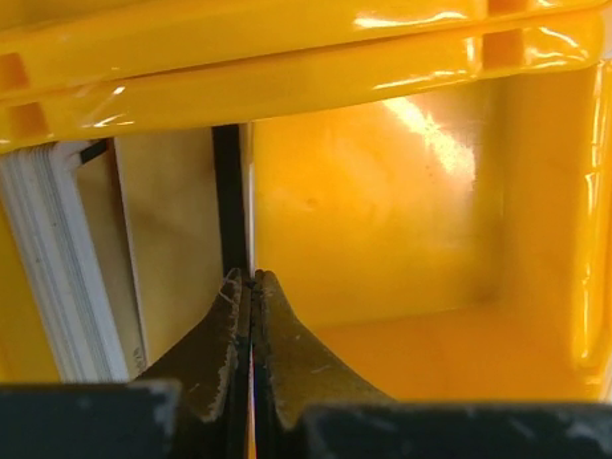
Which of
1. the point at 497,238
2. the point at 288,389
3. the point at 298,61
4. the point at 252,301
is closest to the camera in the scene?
the point at 288,389

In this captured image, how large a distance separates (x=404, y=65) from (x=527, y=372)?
12.0 centimetres

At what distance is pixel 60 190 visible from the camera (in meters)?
0.126

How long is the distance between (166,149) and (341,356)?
9.8cm

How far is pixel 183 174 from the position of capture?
0.494ft

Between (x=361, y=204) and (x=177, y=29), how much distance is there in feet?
0.361

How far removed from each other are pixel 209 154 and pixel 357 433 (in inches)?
5.06

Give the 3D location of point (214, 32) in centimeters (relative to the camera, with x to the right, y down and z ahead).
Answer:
(-1.6, -3.4, 9.5)

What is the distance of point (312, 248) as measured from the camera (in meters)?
0.199

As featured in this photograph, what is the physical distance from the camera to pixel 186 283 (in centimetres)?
15.9

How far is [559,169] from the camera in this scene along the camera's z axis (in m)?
0.160

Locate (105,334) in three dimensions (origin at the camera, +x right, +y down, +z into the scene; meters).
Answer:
(-0.052, 0.027, 0.145)

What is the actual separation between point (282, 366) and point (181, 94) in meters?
0.051

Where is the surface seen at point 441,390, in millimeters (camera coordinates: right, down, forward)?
(41, 50, 184)

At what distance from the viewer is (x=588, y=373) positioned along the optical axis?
175mm

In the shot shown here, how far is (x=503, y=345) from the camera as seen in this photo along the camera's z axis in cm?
19.4

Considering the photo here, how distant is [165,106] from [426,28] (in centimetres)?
4.8

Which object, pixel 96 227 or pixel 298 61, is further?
pixel 96 227

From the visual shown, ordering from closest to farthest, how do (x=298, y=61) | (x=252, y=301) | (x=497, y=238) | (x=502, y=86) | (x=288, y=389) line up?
(x=288, y=389) < (x=298, y=61) < (x=252, y=301) < (x=502, y=86) < (x=497, y=238)

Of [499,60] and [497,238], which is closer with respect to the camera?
[499,60]

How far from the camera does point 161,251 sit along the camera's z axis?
0.497 feet

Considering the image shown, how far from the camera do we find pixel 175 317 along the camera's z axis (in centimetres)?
16.0

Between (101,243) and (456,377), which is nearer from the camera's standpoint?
(101,243)
